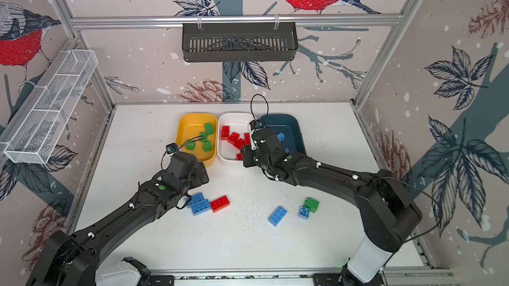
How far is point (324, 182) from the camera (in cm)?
56.7
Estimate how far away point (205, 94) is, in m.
1.25
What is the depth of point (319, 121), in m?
1.17
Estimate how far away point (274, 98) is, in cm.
126.1
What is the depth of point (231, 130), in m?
1.11
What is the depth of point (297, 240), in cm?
83.6
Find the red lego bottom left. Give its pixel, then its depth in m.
(222, 202), 0.908 m
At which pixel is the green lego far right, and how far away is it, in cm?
(312, 205), 88.9 cm
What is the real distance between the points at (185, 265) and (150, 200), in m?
0.35
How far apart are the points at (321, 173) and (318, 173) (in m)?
0.008
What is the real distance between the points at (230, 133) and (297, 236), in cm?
46.3
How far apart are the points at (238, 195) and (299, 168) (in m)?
0.37
